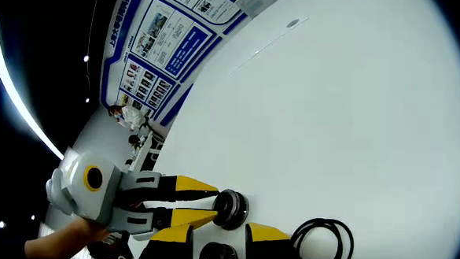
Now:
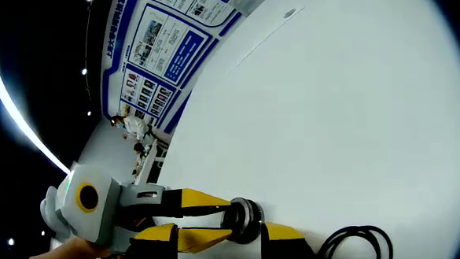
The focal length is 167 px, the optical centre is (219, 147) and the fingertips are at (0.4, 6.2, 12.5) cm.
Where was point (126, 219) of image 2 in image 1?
[125, 202]
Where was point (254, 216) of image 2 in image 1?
[240, 206]
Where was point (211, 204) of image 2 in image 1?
[202, 189]
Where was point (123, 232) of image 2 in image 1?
[122, 213]
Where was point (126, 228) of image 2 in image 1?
[124, 209]
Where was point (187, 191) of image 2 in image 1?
[181, 178]
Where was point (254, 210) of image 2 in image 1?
[240, 201]
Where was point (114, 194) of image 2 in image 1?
[115, 179]
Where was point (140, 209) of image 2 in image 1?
[138, 192]
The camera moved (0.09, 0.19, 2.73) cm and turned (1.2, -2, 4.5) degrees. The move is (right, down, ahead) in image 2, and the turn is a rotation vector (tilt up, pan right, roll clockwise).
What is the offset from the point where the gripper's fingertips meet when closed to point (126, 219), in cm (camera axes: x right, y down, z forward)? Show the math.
Match in image 1: (125, 202)
Lens distortion: too large to triangulate
Estimated depth ≈ 15.5 cm
Right of the camera ≈ -10.5 cm
Down from the camera ≈ 8.1 cm
From the fingertips = (right, down, depth) - fingertips = (-10.5, 8.1, 15.5) - (0.4, 6.2, 12.5) = (-10.9, 1.9, 3.0) cm
Would the fingertips close on that exact spot? no
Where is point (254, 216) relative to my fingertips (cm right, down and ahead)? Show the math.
Match in image 1: (240, 206)
Lens distortion: small
Without the rotation = (240, 206) rotated by (-1.2, 2, -4.5) degrees = (251, 208)
Disparity in y = 208 - 216 = -8 px, too small to triangulate
Estimated depth ≈ 12.7 cm
Right of the camera ≈ 2.8 cm
Down from the camera ≈ 5.6 cm
From the fingertips = (right, down, depth) - fingertips = (2.8, 5.6, 12.7) - (0.4, 6.2, 12.5) = (2.4, -0.6, 0.2) cm
Would the fingertips close on that exact spot? maybe
